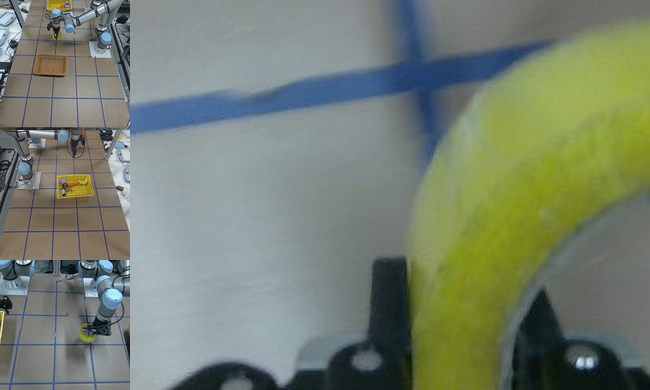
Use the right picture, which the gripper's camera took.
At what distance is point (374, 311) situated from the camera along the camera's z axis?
0.138m

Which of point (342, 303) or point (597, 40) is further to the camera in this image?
point (342, 303)

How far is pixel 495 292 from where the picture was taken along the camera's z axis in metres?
0.126

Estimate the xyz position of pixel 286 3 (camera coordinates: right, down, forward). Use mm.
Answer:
(-34, -62, 235)

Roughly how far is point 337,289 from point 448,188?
12.7 centimetres

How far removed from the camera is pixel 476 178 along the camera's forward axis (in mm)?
132

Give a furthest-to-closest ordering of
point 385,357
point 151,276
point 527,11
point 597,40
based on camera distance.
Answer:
point 151,276 > point 527,11 > point 597,40 > point 385,357

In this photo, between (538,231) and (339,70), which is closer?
(538,231)

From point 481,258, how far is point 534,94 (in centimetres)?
3.8

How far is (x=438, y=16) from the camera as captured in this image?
0.235 meters

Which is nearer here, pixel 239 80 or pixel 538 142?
pixel 538 142

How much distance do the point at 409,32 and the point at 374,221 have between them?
6.6 cm

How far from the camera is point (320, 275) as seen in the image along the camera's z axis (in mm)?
263

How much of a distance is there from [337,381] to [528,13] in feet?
0.520

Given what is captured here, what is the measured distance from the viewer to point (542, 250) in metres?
0.123

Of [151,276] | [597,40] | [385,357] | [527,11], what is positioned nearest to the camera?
[385,357]

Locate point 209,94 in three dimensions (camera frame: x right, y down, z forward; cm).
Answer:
(-6.0, -3.4, 24.5)

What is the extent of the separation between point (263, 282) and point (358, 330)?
38 mm

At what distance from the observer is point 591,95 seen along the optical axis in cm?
12.5

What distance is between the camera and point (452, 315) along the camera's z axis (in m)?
0.127

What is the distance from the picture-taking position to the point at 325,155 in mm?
250

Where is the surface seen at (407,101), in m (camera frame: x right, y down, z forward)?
(0.006, -0.031, 0.244)

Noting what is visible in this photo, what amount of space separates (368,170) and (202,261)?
2.65 inches
